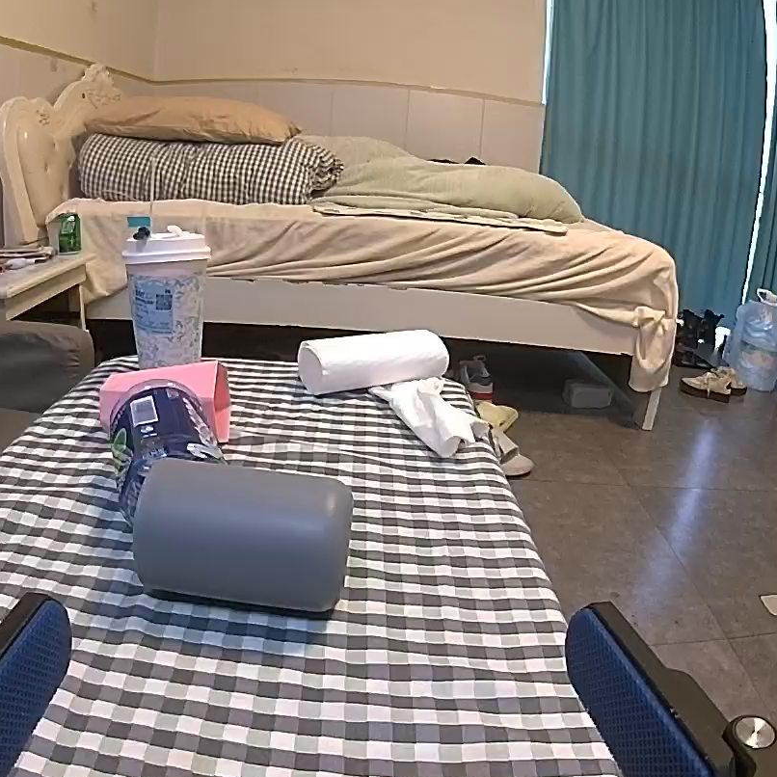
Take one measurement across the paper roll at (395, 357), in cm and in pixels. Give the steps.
Actual size ≈ 15.0 cm
Edges: (298, 369), (448, 352)
Size in pixels = √((448 - 298)² + (369 - 352)²) = 151 px
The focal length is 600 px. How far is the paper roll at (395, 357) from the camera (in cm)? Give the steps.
Distance from the camera = focal length · actual size / size in pixels = 600 · 15.0 / 151 = 59.6 cm
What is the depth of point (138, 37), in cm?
242.0
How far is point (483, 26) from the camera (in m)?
2.572
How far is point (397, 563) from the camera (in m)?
0.341
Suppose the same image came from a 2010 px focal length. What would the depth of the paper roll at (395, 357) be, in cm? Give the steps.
Distance from the camera = focal length · actual size / size in pixels = 2010 · 15.0 / 151 = 199.7 cm
